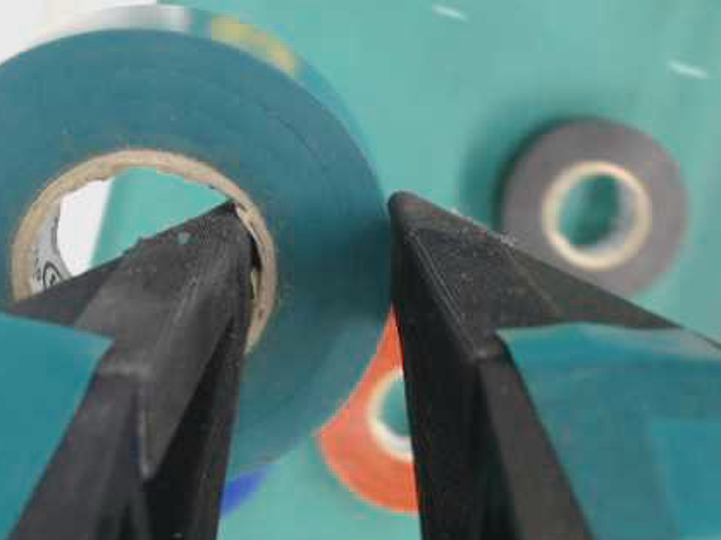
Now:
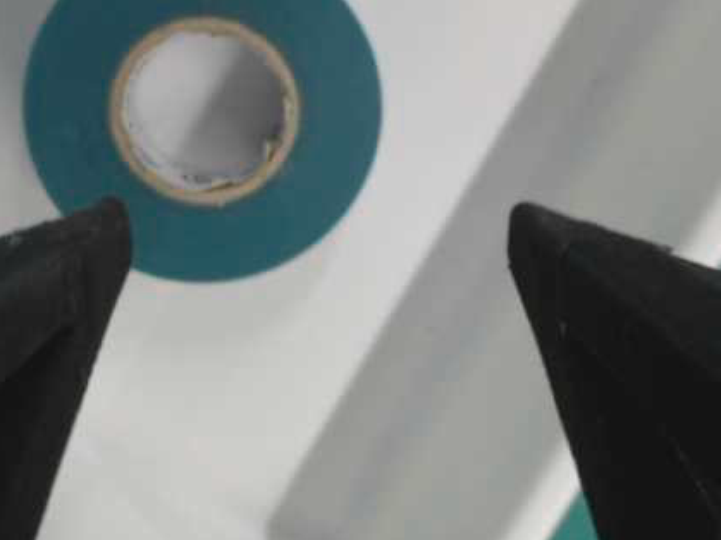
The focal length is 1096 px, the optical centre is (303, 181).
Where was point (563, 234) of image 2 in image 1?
on the gripper
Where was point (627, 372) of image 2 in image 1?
on the gripper
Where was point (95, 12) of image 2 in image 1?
out of view
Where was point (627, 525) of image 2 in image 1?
on the gripper
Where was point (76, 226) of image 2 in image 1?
on the gripper
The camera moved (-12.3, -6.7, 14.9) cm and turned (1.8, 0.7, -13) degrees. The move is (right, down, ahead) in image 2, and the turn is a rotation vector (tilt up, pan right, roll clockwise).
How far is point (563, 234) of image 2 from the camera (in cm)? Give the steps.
In image 1: it moves with the camera, so can't triangulate
Depth by eye ~ 14.4 cm
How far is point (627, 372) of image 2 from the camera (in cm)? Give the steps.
In image 1: it moves with the camera, so can't triangulate
Depth by eye ~ 12.4 cm
